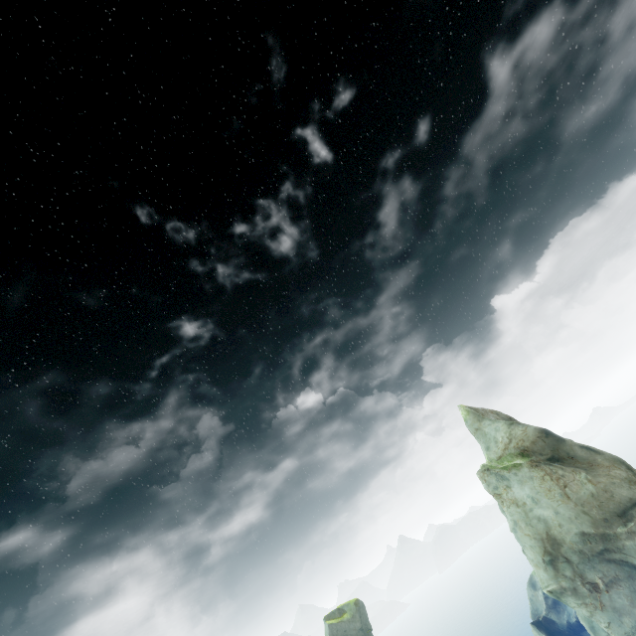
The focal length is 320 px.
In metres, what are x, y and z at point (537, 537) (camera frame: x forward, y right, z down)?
(29.03, 20.00, 20.00)

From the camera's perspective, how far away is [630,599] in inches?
976

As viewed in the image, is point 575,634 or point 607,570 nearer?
point 607,570

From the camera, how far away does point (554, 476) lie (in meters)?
30.2

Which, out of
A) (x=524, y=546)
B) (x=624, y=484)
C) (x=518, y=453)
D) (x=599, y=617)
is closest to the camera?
(x=599, y=617)

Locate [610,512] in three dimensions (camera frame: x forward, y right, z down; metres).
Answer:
(27.09, 24.93, 16.55)

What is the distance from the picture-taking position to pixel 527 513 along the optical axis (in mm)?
30453

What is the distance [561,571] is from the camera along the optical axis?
90.6 ft

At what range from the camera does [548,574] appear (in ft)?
92.3

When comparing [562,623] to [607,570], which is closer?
[607,570]

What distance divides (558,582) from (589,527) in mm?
5509

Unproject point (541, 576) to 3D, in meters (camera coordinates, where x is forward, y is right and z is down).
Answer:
(28.55, 20.03, 23.24)

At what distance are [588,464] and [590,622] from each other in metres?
12.7

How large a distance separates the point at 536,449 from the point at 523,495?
4.74 metres

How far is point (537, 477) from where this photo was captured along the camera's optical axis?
30938mm

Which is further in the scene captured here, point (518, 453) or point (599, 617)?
point (518, 453)

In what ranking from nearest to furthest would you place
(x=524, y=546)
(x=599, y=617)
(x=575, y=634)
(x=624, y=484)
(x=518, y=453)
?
(x=599, y=617)
(x=624, y=484)
(x=524, y=546)
(x=518, y=453)
(x=575, y=634)

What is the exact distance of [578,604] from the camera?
26312mm

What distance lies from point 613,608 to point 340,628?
127ft

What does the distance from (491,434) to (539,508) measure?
7.88m

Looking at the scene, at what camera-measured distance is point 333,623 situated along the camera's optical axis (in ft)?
160

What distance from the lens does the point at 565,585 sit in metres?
27.1

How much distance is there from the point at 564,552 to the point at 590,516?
3885mm
